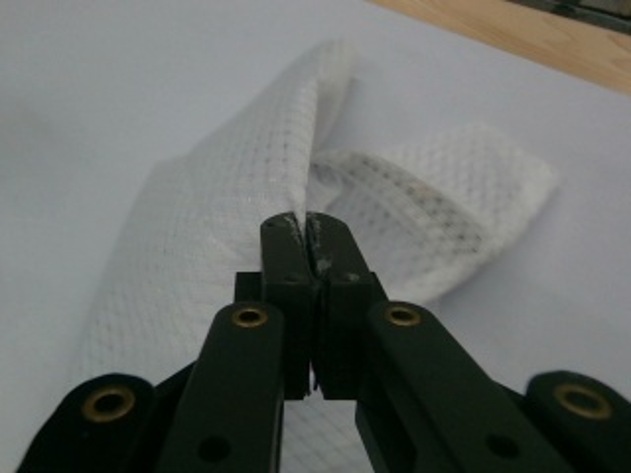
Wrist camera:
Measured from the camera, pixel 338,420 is 17.0 cm away.
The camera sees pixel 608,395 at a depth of 6.1 cm.
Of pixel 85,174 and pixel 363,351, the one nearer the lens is pixel 363,351.
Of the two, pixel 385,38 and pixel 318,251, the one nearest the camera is pixel 318,251.
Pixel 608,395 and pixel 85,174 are 26.8 cm apart.
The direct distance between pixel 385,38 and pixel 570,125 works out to 12.1 cm.
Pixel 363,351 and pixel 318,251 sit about 2.4 cm from each other.
